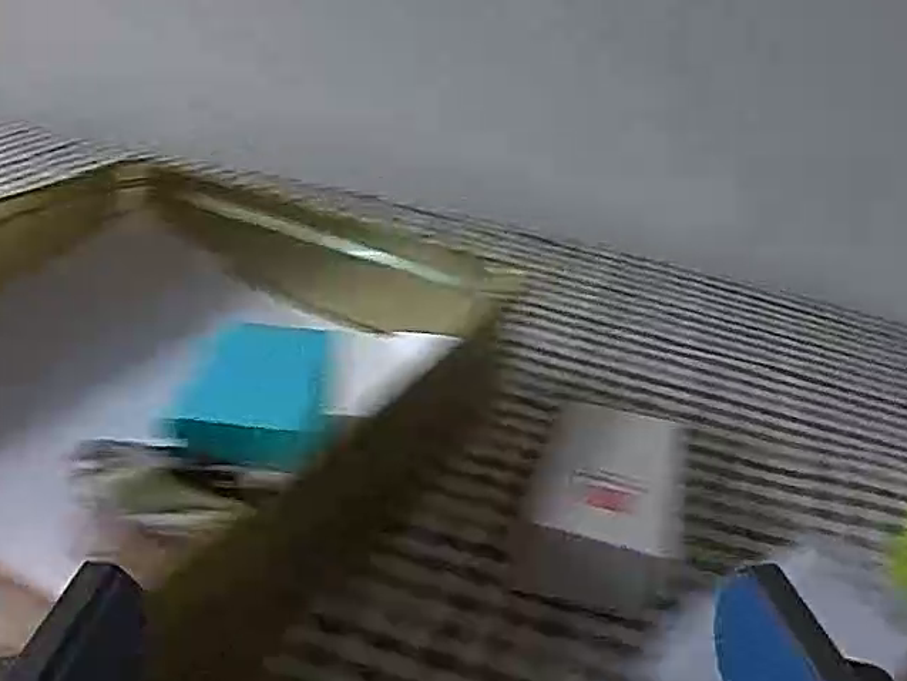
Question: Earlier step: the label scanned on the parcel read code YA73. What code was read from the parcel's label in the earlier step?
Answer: YA73

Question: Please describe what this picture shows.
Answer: The picture is a blurred view past two gripper fingers of an open container holding a turquoise box and other items, with a white and grey box bearing a red mark beside it on a striped surface.

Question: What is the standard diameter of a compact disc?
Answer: 12 centimetres

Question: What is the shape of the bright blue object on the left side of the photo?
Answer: The bright blue object is shaped like a rectangular box.

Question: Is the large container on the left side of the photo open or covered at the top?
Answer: The large container is open at the top.

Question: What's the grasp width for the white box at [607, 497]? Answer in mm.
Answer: 49

